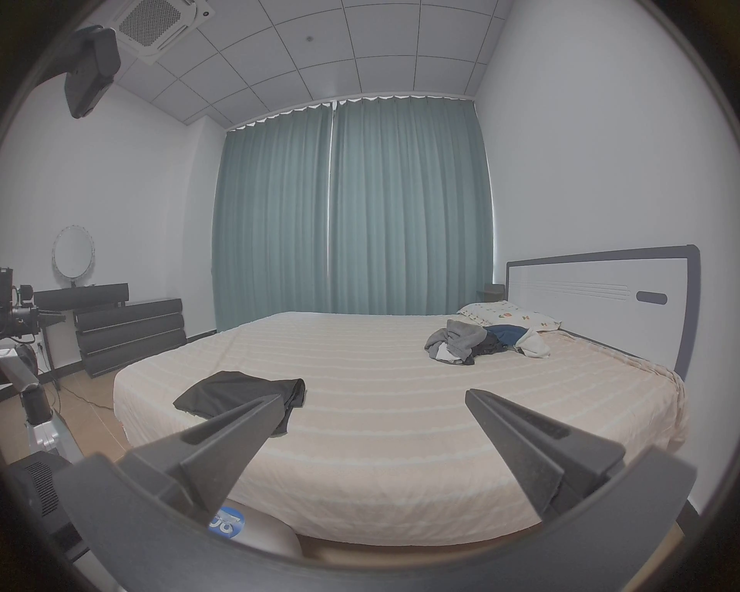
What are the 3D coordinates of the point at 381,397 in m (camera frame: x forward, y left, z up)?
(0.495, -0.032, -0.266)

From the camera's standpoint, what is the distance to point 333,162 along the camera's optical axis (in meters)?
1.892

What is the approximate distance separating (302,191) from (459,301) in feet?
6.693

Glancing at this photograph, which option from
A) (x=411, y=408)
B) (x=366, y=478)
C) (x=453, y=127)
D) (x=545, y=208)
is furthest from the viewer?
(x=453, y=127)

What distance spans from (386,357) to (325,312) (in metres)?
1.400

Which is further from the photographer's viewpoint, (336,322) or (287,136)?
(287,136)

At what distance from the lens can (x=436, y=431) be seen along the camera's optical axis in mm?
357

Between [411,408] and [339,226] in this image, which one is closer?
[411,408]

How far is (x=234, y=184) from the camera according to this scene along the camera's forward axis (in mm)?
2042

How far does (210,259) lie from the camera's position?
2.132 metres

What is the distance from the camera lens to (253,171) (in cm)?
200.3

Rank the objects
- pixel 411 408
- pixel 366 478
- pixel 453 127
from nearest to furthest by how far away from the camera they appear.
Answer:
pixel 366 478, pixel 411 408, pixel 453 127

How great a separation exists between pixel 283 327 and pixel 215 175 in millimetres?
2482

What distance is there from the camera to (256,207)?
6.706 ft

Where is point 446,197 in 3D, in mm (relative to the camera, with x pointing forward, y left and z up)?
(1818, -778, 993)

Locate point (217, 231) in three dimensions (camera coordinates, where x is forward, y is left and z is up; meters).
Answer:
(2.117, 1.945, 0.829)

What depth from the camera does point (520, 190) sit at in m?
1.257

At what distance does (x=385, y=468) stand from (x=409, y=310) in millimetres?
1749

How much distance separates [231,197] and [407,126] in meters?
2.266

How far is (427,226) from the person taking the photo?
1.869 meters

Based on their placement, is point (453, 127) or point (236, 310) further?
point (236, 310)

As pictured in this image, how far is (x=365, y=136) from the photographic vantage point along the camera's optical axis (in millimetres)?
1831

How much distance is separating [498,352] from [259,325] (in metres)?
1.393
